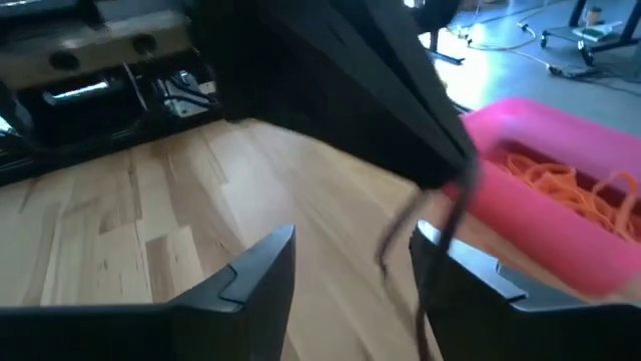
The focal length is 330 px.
Question: Which has the larger depth value, point column 34, row 260 or point column 455, row 144?
Answer: Point column 34, row 260 is the farther one.

Question: Which is farther from the spot the photo was taken from, point column 323, row 100 or point column 497, row 26?
Answer: Probably point column 497, row 26.

Question: Which of these two is further from the camera: point column 113, row 320, point column 522, row 289?
Answer: It would be point column 522, row 289.

